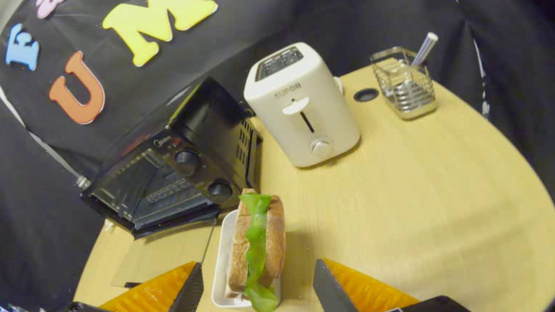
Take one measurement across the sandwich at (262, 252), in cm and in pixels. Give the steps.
True span ≈ 3.7 cm
Opposite edges: (231, 248), (284, 255)
Span in the image = √((284 − 231)² + (255 − 248)²) = 53 px
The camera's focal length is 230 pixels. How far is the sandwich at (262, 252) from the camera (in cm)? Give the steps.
Distance = focal length × true span ÷ span in the image = 230 × 3.7 ÷ 53 = 16.1 cm
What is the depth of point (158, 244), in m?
0.439
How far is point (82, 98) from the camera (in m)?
0.728
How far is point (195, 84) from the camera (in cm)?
39.0
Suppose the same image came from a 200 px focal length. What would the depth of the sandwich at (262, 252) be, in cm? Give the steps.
Distance = focal length × true span ÷ span in the image = 200 × 3.7 ÷ 53 = 14.0 cm
